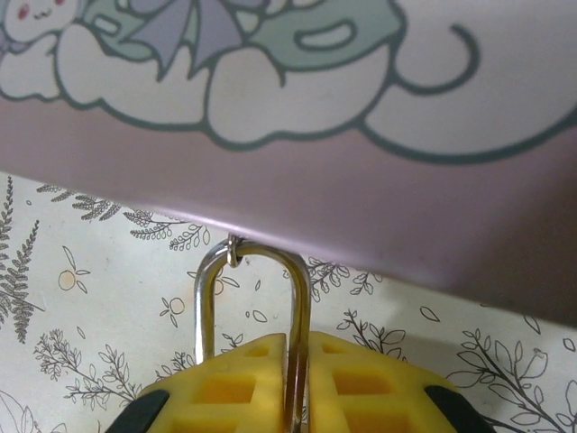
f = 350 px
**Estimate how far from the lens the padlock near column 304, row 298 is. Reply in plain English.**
From the lens, the padlock near column 304, row 298 is about 8.3 cm away.

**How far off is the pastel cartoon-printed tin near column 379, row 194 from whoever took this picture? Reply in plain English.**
The depth at the pastel cartoon-printed tin near column 379, row 194 is 3.1 cm.

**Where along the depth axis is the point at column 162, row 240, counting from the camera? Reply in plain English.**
From the look of it, the point at column 162, row 240 is 12.5 cm from the camera.

